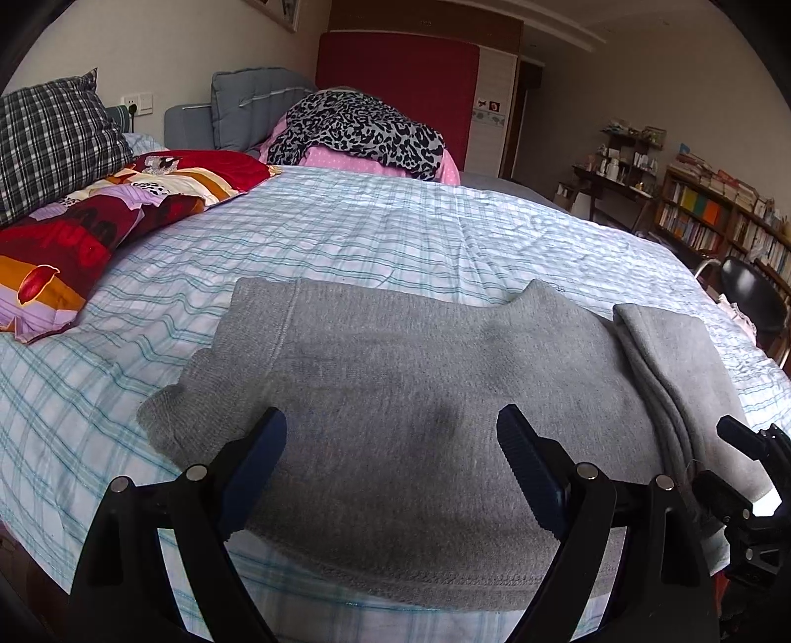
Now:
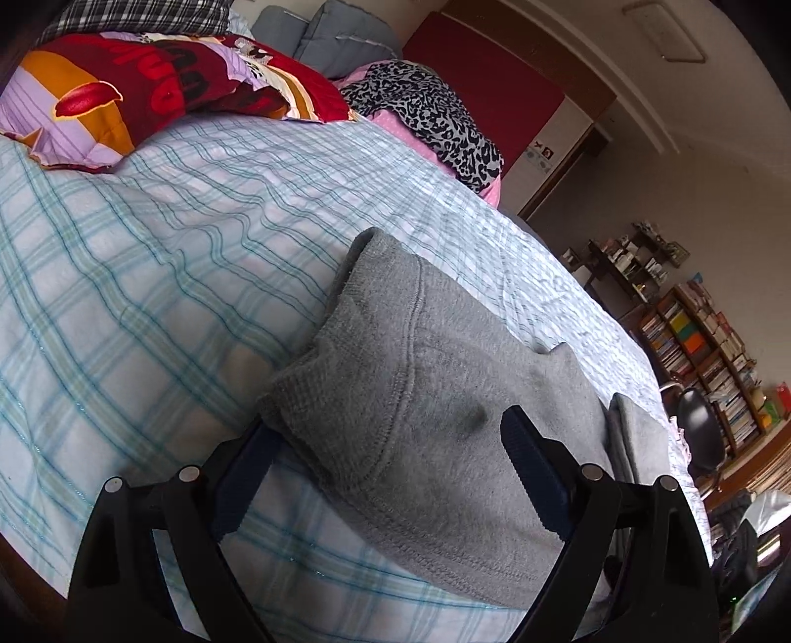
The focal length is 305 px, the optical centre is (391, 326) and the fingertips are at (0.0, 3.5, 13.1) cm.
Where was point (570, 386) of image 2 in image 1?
[552, 322]
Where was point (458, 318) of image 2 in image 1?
[350, 317]
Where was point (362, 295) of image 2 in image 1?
[220, 341]
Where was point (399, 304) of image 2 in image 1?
[261, 333]
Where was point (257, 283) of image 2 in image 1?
[176, 363]
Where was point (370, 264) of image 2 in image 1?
[230, 313]
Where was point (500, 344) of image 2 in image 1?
[426, 318]
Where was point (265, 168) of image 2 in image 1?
[186, 265]
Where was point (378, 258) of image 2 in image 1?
[239, 304]
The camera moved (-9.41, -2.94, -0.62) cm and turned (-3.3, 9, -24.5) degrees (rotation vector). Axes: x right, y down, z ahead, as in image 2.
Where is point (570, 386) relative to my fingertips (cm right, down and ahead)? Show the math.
Match in image 1: (552, 322)
Lens distortion: too large to triangulate
Depth ≈ 28.4 cm
Right of the camera ≈ 19.3 cm
Down from the camera ≈ 6.5 cm
Offset = (right, down, depth) - fingertips = (19.3, 6.5, 28.4) - (0.0, 3.5, 13.1) = (19.3, 3.0, 15.3) cm
Would the fingertips close on that exact spot? no
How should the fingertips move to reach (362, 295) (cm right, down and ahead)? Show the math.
Match in image 1: (220, 341)
Lens distortion: too large to triangulate
Depth ≈ 13.6 cm
Right of the camera = (x - centre x) · depth / focal length = (362 - 391) · 13.6 / 305 = -1.3 cm
Down from the camera = (y - centre y) · depth / focal length = (295 - 326) · 13.6 / 305 = -1.4 cm
Offset = (right, down, depth) - fingertips = (-1.3, -1.4, 13.6) - (0.0, 3.5, 13.1) = (-1.3, -4.9, 0.5) cm
Would the fingertips close on that exact spot? no
